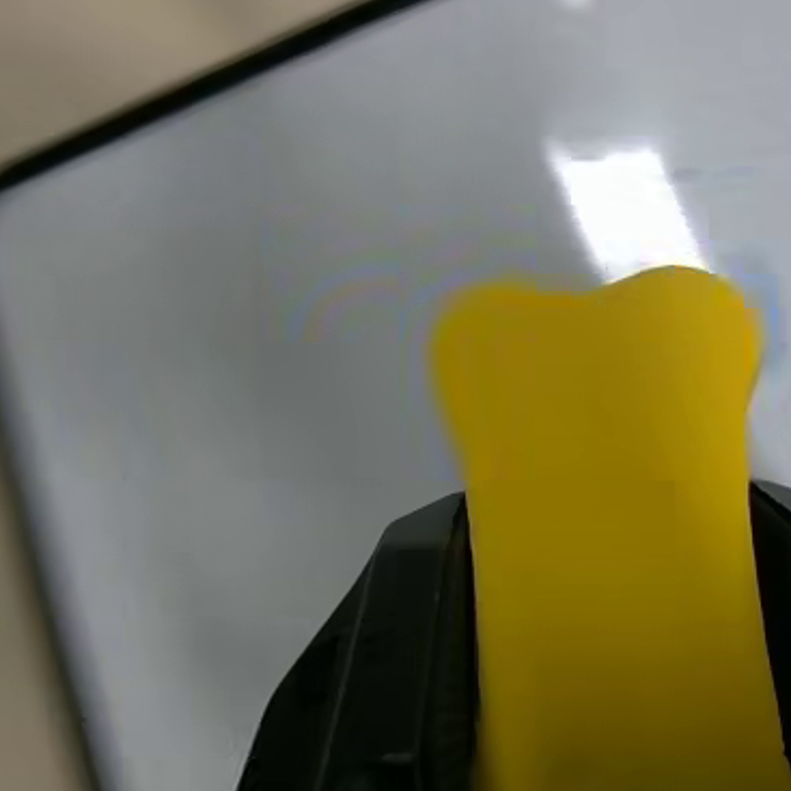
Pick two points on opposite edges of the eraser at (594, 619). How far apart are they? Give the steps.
Actual span ≈ 2.6 cm
Opposite edges: (476, 631), (759, 603)
Apparent span = √((759 − 476)² + (631 − 603)²) = 284 px
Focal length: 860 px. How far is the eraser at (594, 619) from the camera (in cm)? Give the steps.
Distance from the camera = focal length × actual span / apparent span = 860 × 2.6 / 284 = 7.9 cm
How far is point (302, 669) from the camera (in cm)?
6.7
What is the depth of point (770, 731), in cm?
7.4
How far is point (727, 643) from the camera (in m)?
0.078
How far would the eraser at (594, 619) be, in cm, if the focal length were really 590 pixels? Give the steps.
Distance from the camera = focal length × actual span / apparent span = 590 × 2.6 / 284 = 5.4 cm
